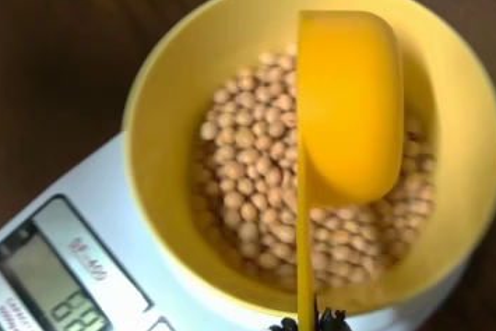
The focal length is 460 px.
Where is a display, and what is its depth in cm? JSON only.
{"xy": [71, 314], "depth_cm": 18.6}
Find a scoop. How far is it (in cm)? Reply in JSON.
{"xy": [348, 55], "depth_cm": 12.7}
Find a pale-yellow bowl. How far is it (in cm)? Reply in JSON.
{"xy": [242, 24], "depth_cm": 16.7}
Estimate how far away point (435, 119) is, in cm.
16.5
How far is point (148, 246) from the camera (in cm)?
19.0
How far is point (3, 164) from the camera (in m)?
0.225
